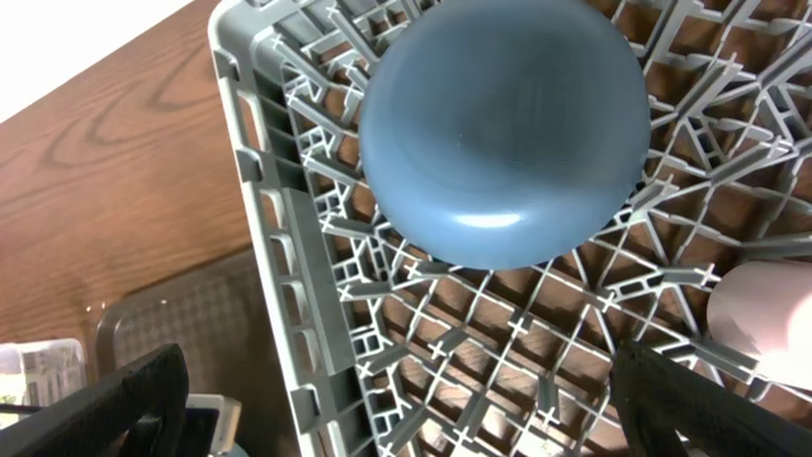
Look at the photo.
Is the bowl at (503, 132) still farther away than 7 cm along the line the tool tip is pointing?
yes
Sideways distance, fingertips to the bowl?
Should be 5.8 cm right.
